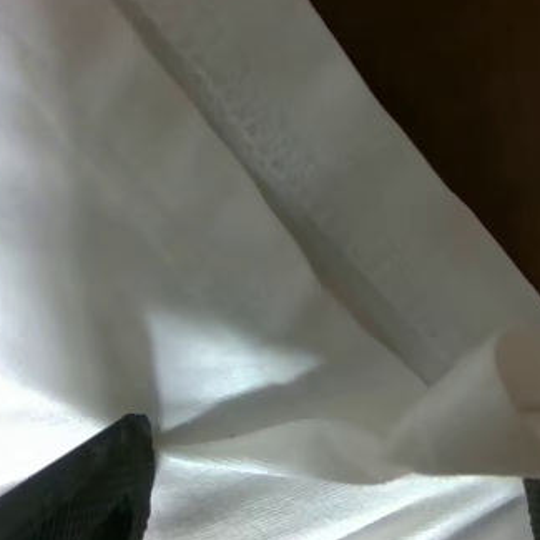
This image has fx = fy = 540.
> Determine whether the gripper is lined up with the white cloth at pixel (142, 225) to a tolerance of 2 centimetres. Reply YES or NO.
NO
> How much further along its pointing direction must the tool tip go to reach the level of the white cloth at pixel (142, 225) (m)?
Approximately 0.007 metres
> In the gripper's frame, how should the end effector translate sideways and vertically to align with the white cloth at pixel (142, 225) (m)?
0.031 metres left, 0.041 metres up
